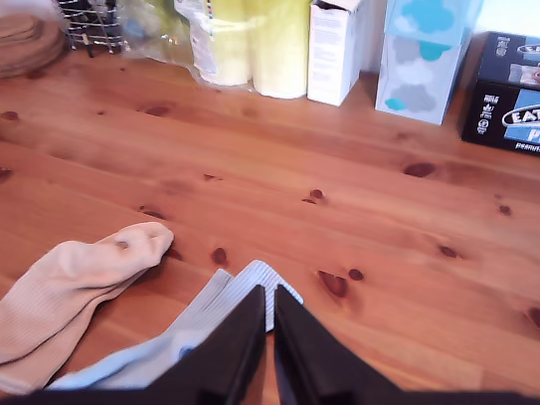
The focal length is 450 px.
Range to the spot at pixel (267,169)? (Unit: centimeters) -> 60.0
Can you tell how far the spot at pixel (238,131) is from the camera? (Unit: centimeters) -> 66.5
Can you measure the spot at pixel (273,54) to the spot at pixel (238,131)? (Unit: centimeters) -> 12.7
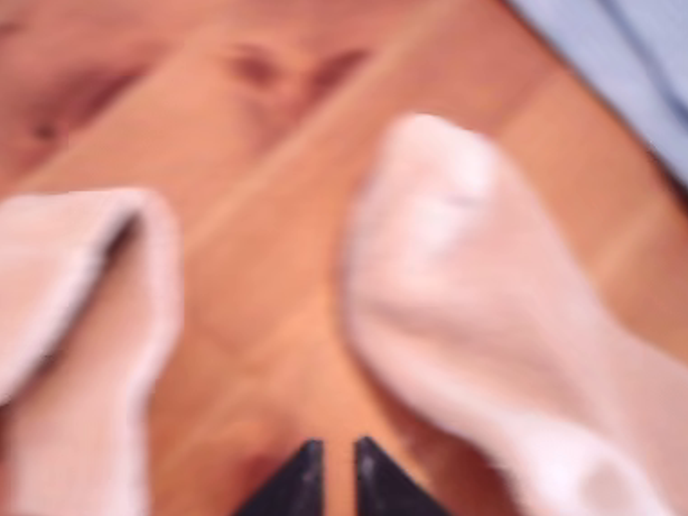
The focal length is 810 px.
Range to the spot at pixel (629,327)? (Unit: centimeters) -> 23.9
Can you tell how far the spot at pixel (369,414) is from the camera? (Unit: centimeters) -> 22.6
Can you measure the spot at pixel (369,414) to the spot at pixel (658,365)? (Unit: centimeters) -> 8.2
